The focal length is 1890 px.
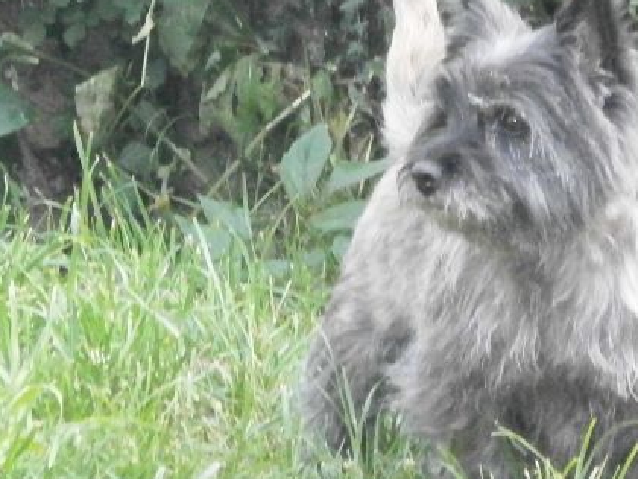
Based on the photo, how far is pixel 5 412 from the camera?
3.32m

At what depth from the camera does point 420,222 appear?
380cm

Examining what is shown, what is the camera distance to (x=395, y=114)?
3944 millimetres

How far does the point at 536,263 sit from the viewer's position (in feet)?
11.4

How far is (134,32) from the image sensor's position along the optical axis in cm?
620

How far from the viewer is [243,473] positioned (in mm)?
3645

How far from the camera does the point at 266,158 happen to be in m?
5.97

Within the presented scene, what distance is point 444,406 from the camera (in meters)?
3.56

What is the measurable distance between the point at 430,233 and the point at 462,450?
0.44 metres

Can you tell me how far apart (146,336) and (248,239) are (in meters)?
1.15

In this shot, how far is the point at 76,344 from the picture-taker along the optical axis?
3974mm

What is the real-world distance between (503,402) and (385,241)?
0.55 metres

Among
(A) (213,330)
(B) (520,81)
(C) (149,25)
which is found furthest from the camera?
(C) (149,25)

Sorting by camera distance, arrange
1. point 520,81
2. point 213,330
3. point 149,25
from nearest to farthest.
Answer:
point 520,81
point 213,330
point 149,25

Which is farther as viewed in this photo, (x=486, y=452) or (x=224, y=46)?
(x=224, y=46)

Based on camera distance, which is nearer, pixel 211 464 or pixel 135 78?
pixel 211 464

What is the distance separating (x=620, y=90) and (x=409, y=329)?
70cm

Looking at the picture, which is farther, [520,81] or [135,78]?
[135,78]

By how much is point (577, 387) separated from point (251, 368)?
3.11 feet

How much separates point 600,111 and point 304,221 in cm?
204

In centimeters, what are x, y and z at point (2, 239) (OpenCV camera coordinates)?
(-82, 0, 490)

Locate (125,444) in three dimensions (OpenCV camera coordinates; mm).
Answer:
(-360, 380, 3535)

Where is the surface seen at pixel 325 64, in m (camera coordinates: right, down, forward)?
(0.02, -0.56, 6.02)
